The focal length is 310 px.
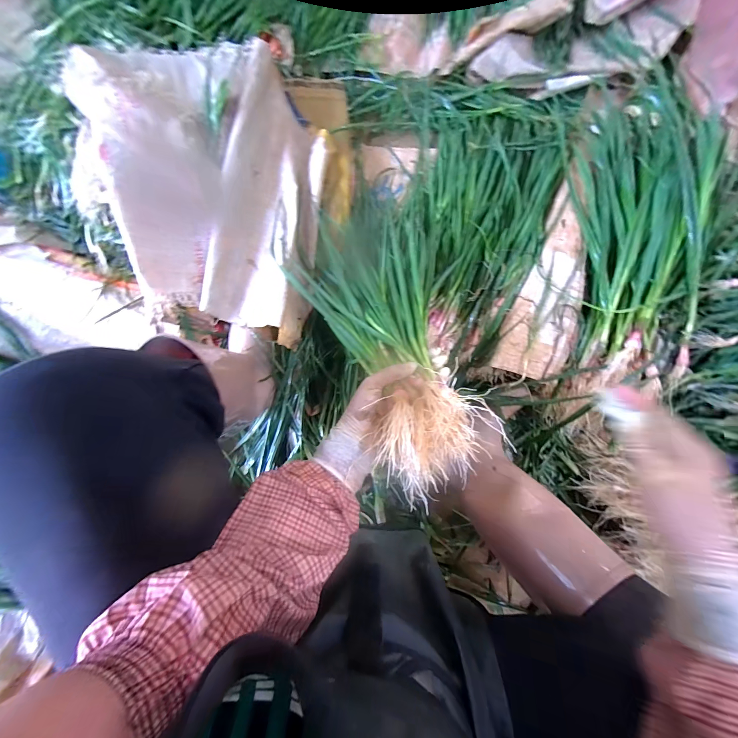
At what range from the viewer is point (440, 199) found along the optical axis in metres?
0.687

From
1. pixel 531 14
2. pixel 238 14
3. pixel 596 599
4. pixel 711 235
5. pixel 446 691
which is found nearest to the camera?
pixel 446 691

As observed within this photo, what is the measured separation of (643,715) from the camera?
264 millimetres

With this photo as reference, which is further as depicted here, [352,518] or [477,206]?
[477,206]

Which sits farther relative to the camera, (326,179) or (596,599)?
(326,179)

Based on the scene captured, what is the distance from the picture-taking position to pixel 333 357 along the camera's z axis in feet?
2.157

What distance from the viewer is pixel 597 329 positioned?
21.96 inches

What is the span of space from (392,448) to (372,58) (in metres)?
0.969

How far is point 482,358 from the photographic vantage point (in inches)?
22.12

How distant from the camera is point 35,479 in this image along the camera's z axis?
7.90 inches

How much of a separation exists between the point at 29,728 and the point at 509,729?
374mm

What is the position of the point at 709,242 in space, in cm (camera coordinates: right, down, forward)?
(57.7, -21.4, 53.1)

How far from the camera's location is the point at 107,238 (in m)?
0.636

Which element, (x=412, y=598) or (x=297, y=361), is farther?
(x=297, y=361)

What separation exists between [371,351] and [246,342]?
291 mm

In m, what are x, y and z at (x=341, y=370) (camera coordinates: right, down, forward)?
(-0.055, 0.004, 0.630)

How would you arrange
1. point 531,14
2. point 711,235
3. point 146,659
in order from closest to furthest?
point 146,659, point 711,235, point 531,14

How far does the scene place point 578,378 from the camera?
1.829ft

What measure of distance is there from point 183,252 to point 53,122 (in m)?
0.345

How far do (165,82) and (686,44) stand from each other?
3.666 feet

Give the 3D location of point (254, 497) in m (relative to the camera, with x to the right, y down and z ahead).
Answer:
(-0.115, 0.130, 0.316)

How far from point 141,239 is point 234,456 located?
433 mm

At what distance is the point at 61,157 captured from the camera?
2.002 ft
